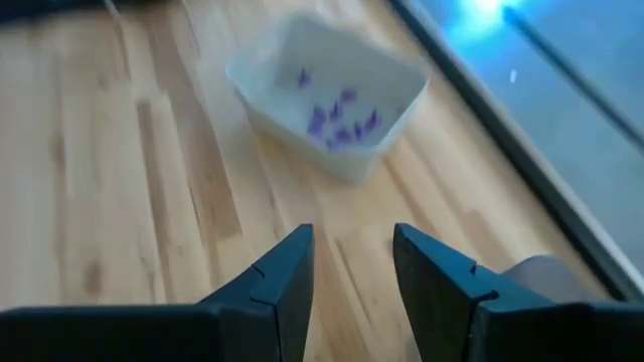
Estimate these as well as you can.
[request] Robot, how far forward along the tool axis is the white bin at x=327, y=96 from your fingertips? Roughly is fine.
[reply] ~35 cm
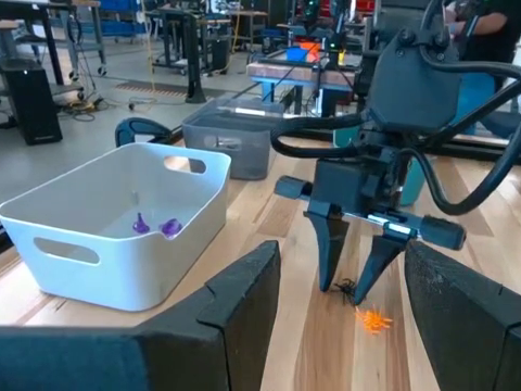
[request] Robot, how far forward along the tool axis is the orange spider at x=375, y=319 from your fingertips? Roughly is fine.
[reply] ~17 cm
